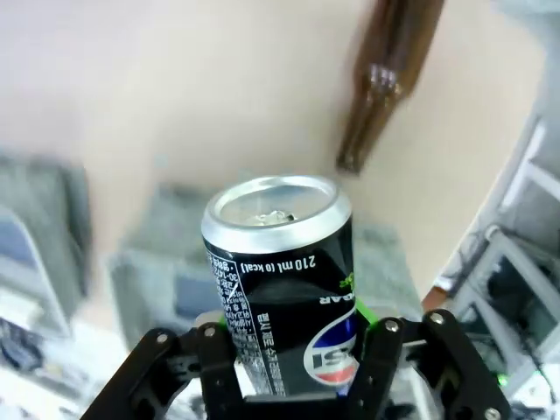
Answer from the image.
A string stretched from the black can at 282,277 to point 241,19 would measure 22 centimetres.
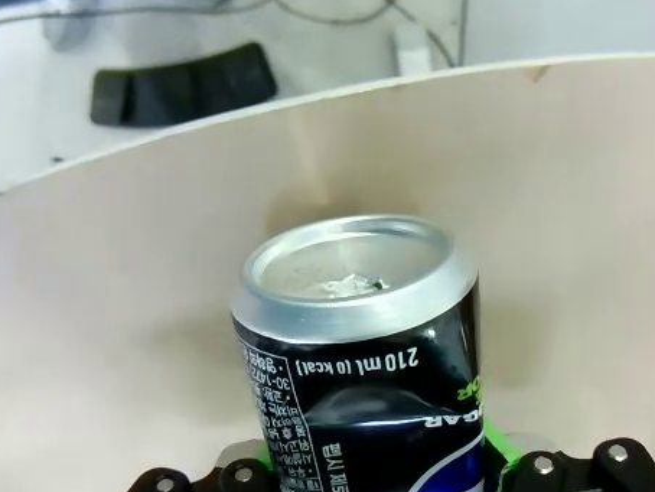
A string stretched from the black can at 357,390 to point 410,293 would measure 2 centimetres.
